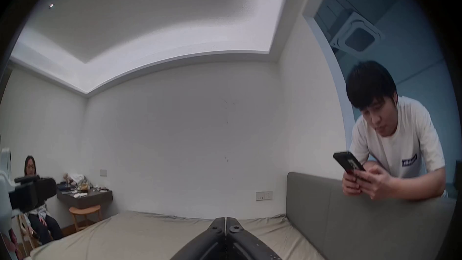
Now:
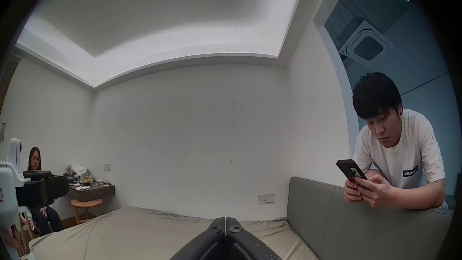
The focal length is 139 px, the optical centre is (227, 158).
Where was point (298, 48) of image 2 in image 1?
[290, 43]
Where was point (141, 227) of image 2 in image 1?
[140, 231]
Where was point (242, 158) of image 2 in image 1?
[238, 156]
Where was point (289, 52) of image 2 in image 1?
[280, 48]
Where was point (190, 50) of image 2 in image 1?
[181, 50]
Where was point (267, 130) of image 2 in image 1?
[262, 127]
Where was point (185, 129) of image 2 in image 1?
[179, 129]
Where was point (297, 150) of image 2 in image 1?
[293, 146]
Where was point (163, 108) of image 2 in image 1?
[156, 110]
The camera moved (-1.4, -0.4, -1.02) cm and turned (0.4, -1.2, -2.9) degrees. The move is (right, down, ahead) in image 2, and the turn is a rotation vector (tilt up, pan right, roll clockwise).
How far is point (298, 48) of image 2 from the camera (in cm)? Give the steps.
In image 1: (290, 43)
Lens distortion: too large to triangulate
Depth ≈ 100.2 cm
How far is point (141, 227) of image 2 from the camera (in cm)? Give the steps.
In image 1: (140, 231)
Lens distortion: too large to triangulate
Depth ≈ 103.6 cm
